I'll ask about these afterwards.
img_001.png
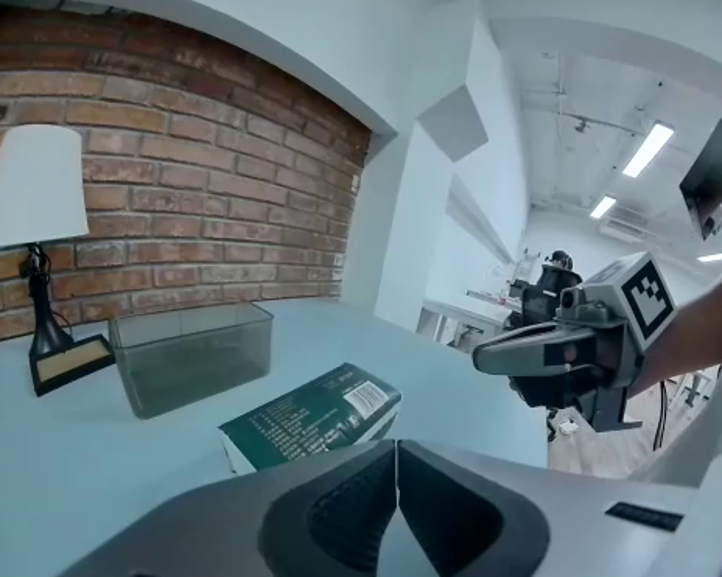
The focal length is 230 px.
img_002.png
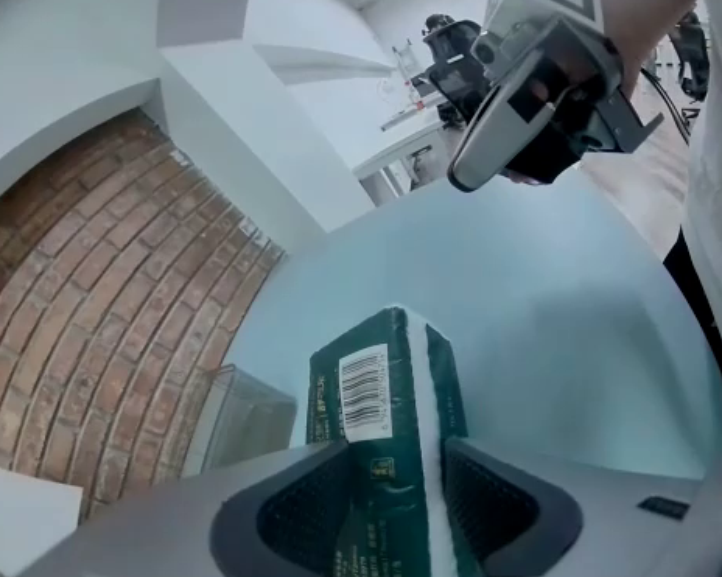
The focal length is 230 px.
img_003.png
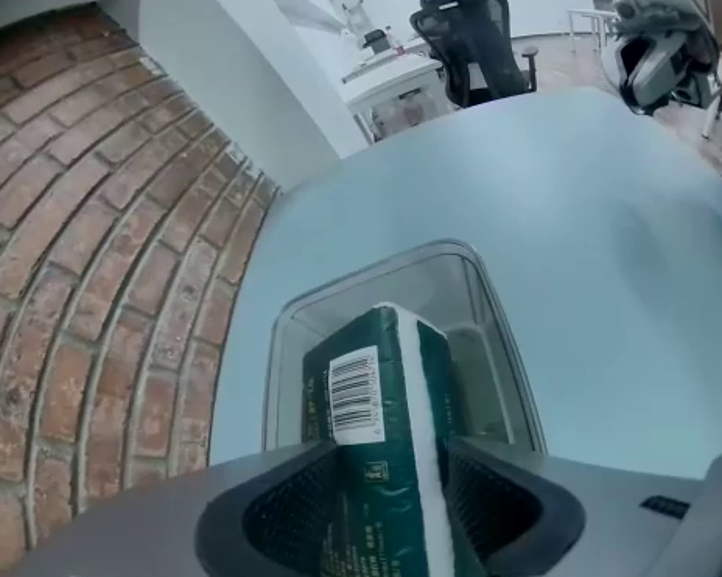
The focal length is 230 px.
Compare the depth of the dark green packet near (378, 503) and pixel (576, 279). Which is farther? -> pixel (576, 279)
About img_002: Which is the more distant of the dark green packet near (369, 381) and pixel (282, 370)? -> pixel (282, 370)
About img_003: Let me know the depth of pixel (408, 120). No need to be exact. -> 2.32 m
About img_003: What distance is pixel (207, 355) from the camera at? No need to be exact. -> 0.33 m
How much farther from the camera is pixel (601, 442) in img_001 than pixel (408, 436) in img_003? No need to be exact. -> 0.92 m
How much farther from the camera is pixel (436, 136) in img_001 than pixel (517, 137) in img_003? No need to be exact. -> 0.57 m
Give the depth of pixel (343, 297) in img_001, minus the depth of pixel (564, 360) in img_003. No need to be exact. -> 0.85 m
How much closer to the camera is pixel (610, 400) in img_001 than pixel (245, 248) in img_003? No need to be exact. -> 0.36 m
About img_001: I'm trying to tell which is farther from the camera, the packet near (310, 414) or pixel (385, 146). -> pixel (385, 146)
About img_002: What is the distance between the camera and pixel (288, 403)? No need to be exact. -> 0.27 m
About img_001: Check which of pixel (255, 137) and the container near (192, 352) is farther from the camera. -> pixel (255, 137)
